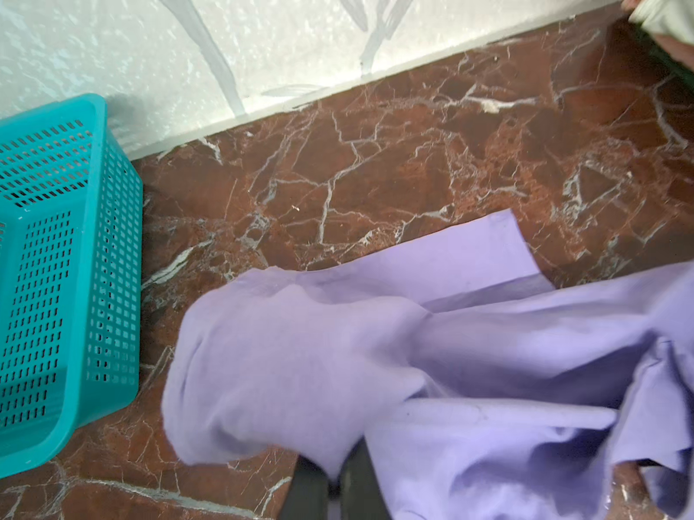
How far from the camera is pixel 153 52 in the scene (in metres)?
0.351

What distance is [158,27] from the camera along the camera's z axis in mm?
333

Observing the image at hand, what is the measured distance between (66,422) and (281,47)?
1.429ft

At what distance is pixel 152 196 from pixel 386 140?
329mm

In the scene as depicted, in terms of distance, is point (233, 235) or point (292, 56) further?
point (292, 56)

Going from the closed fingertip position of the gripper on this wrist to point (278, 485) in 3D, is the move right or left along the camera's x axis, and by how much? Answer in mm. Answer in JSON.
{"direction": "left", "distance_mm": 59}

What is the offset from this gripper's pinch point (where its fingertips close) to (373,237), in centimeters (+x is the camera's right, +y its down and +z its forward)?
(3.4, -7.5, 24.5)

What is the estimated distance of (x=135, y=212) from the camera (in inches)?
14.17

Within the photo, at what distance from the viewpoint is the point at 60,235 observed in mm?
387

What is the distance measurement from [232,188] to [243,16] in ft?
0.630

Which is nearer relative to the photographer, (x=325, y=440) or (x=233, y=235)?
(x=325, y=440)

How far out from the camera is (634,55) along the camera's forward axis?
0.386 meters

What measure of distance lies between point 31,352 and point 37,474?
12.5 centimetres

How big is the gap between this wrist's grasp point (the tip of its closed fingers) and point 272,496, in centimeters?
23.4

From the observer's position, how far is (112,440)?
11.50 inches

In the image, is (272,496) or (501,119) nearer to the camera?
(272,496)

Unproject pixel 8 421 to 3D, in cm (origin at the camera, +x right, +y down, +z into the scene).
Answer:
(-37.5, 16.7, 30.7)

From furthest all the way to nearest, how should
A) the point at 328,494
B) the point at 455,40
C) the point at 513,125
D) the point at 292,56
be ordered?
1. the point at 455,40
2. the point at 292,56
3. the point at 513,125
4. the point at 328,494

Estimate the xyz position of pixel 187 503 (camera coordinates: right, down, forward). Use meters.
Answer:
(-0.150, 0.213, 0.267)

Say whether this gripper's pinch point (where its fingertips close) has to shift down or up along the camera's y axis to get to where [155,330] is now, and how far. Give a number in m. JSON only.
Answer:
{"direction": "down", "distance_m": 0.025}

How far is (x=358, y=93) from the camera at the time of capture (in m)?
0.417

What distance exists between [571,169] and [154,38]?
51.0 centimetres

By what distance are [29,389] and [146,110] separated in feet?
1.177

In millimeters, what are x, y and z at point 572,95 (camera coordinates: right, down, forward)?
(281, -192, 376)

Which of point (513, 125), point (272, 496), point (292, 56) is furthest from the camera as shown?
point (292, 56)

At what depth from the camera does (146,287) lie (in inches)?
13.67

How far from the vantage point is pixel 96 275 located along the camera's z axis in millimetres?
259
